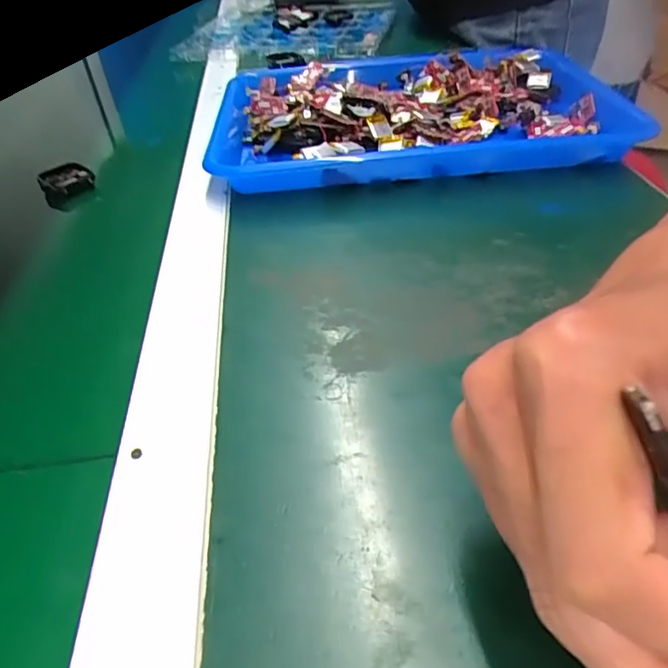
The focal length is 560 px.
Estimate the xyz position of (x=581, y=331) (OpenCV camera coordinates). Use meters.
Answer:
(0.056, -0.001, 0.127)

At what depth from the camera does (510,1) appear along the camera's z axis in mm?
674

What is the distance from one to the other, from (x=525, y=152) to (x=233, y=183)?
0.210 metres

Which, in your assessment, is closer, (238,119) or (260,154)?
(260,154)

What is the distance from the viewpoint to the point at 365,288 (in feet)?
1.049

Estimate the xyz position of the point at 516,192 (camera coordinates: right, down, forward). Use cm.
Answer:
(13.2, -10.2, 40.7)

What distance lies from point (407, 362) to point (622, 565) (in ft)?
0.552

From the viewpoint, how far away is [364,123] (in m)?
0.444

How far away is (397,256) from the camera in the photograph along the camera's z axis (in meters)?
0.345

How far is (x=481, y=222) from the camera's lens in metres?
0.368

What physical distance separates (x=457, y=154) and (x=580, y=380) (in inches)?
12.12

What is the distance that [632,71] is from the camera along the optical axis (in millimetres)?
2189

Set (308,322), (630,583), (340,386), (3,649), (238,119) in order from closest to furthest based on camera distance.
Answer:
(630,583), (340,386), (308,322), (238,119), (3,649)

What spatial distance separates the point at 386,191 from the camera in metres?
0.422

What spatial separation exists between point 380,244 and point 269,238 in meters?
0.076

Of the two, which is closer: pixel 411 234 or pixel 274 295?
pixel 274 295

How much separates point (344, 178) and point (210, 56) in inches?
16.70

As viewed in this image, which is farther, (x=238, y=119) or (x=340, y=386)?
(x=238, y=119)

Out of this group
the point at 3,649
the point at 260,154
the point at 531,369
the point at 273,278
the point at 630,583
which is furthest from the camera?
the point at 3,649

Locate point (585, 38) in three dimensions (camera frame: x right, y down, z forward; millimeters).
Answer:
(313, -367, 702)

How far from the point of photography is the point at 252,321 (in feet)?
0.998

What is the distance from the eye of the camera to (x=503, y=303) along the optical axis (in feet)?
0.994

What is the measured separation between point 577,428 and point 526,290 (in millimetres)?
204
